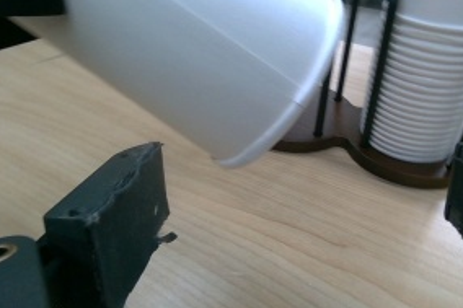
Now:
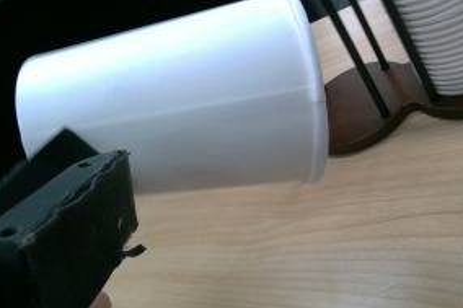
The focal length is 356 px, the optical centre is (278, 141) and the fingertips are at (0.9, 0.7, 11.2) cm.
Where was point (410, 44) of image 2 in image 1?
[377, 87]
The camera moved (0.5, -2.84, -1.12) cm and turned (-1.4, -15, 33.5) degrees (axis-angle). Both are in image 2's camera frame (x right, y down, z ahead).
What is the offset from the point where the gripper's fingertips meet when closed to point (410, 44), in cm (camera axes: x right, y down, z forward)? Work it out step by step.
Same point in image 1: (377, 87)
Lens distortion: small
Without the rotation = (377, 87) rotated by (1.4, 15, -33.5) degrees = (426, -6)
Parallax in y = -6 - 44 = -50 px
Pixels from centre = -6 - 141 = -147 px
Depth = (focal length * move down - pixels from centre * move ahead) / parallax = (356 * (-2.84) - (-147) * (-1.12)) / (-50) = (-1011.04 - 164.64) / (-50) = -1175.68 / (-50) = 23.5 cm
Right of the camera = (x - centre x) * depth / focal length = (410 - 278) * 23.5 / 356 = 8.7 cm
Down from the camera = (y - centre y) * depth / focal length = (44 - 141) * 23.5 / 356 = -6.4 cm
Offset = (right, down, depth) - fingertips = (8.7, -6.4, 23.5) - (0.9, 0.7, 11.2) = (7.8, -7.1, 12.3) cm
Would the fingertips close on that exact spot? no
